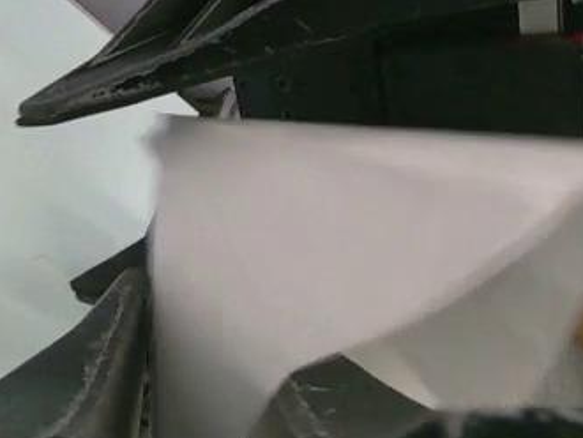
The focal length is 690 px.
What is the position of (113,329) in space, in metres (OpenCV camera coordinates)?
(-0.028, 0.017, 0.105)

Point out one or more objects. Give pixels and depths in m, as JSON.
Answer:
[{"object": "white coffee filter", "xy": [371, 232], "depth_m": 0.124}]

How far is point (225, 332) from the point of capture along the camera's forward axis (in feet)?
0.401

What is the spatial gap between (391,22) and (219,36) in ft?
0.129

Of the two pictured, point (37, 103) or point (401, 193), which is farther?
point (37, 103)

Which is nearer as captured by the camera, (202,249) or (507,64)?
(202,249)

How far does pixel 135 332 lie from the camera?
0.115 metres

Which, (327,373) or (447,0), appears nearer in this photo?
(327,373)

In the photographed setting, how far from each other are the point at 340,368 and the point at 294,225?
3.9cm

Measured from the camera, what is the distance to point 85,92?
0.150m

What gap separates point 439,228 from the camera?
12.2 cm

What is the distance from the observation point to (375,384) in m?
0.089

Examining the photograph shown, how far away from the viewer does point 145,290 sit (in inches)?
5.40

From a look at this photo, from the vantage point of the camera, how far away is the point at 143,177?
2.263 ft

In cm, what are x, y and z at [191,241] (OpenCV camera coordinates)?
(-1.9, 0.4, 13.2)

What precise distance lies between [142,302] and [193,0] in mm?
102

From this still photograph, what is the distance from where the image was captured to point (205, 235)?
131 millimetres

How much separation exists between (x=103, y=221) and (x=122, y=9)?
0.292 meters
